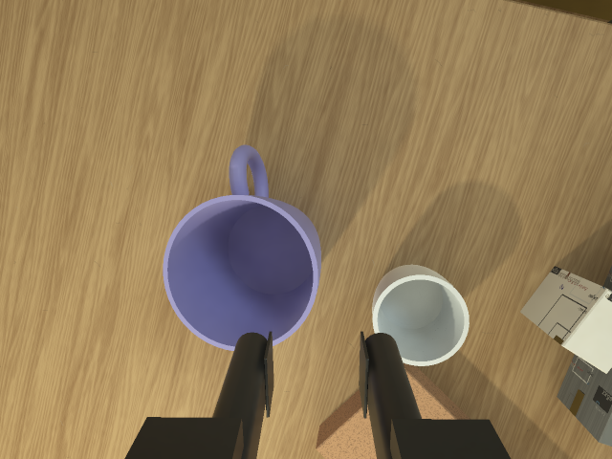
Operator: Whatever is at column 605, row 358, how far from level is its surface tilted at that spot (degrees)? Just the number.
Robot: 0
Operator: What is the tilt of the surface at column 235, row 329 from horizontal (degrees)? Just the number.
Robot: 87
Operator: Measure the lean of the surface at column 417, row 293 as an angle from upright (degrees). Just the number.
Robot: 90
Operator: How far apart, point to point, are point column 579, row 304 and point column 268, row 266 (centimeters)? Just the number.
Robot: 20.4
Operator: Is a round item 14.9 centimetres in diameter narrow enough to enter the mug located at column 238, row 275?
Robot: no
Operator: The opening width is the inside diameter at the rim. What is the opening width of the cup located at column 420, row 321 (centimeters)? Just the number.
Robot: 5.2
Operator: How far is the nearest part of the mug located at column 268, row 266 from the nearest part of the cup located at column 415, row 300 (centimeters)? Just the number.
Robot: 3.8
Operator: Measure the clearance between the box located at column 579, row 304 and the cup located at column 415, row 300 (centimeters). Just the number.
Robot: 4.9
